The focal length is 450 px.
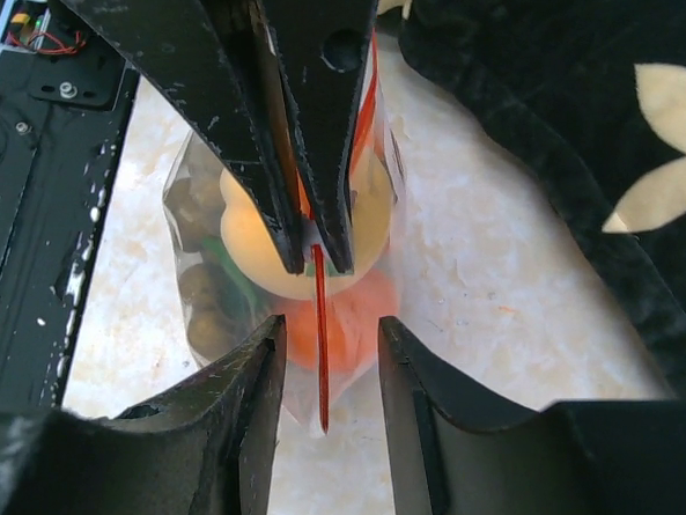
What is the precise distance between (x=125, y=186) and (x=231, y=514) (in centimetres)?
37.5

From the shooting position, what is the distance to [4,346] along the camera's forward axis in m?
0.341

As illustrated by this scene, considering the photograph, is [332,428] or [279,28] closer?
[279,28]

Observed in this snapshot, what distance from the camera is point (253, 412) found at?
9.1 cm

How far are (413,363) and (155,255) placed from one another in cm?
32.8

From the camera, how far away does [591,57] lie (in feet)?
1.070

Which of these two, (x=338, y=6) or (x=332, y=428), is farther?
(x=332, y=428)

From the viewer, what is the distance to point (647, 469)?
0.031m

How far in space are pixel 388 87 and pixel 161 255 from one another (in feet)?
0.884

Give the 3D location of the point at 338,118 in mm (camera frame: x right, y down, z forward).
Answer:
(-1, -28, 92)

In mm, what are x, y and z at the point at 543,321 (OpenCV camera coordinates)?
(179, 57, 402)

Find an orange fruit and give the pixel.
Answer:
(355, 318)

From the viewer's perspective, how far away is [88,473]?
0.123ft

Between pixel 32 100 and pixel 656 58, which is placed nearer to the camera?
pixel 656 58

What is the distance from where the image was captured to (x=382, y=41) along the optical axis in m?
0.469

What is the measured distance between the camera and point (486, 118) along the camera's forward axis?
40.2cm

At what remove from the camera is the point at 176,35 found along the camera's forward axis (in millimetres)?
71

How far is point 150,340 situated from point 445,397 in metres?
0.327

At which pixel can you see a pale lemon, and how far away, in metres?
(246, 242), 0.185 metres
